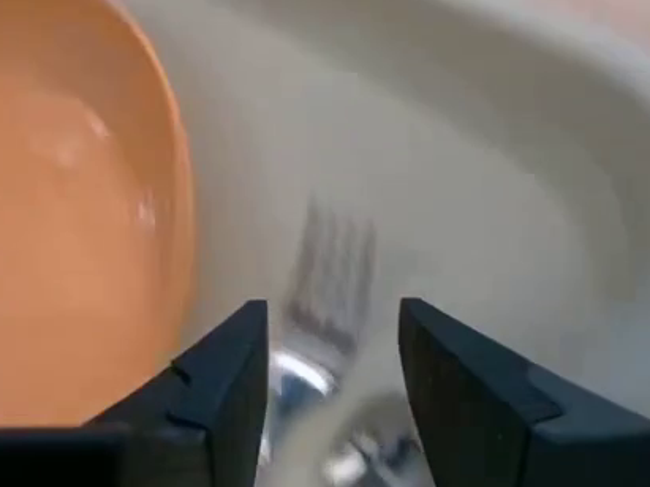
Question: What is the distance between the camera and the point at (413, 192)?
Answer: 17.3 cm.

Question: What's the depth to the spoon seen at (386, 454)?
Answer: 16.1 cm.

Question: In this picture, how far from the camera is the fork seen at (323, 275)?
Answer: 17.7 cm.

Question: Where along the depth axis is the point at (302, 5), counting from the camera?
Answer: 19.6 cm.

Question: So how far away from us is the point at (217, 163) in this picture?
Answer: 19.9 cm.

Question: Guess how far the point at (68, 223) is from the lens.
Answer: 21.2 cm.

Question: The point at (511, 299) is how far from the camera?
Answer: 15.8 cm.

